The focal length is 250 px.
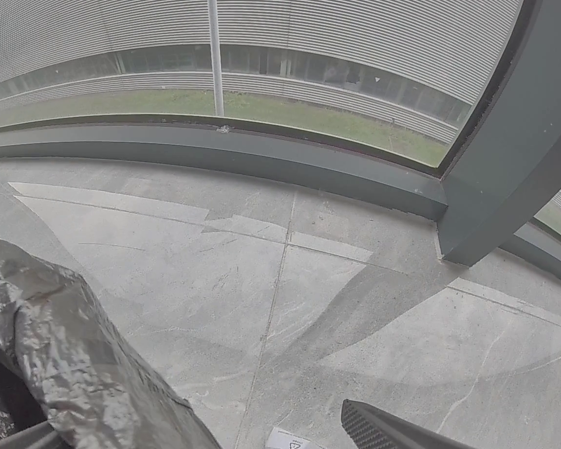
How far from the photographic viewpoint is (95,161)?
432 millimetres

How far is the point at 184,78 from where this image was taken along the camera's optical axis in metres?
0.442

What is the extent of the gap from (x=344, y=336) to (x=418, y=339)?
0.111 metres

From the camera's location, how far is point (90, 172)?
1.352 ft

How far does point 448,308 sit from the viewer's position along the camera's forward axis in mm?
343

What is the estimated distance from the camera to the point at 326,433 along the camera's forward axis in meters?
0.220

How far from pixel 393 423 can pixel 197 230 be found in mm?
339

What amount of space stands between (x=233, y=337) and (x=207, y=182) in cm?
26.4

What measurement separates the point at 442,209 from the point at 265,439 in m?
0.437

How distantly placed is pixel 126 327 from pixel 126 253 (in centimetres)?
11.4

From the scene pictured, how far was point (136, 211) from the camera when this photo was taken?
0.365 meters

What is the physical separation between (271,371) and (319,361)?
0.059m

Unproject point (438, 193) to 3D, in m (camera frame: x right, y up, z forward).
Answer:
(0.273, 0.062, 0.423)

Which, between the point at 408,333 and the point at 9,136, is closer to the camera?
the point at 408,333

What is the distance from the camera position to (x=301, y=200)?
0.421 meters

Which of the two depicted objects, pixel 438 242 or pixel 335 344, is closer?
pixel 335 344

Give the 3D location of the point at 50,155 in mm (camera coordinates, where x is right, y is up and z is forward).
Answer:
(-511, 193, 430)

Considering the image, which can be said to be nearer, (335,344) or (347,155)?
(335,344)

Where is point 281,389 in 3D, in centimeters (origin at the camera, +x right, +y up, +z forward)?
(0.9, -18.0, 24.3)

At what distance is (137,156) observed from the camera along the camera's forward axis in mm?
430

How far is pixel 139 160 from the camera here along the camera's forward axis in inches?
17.16
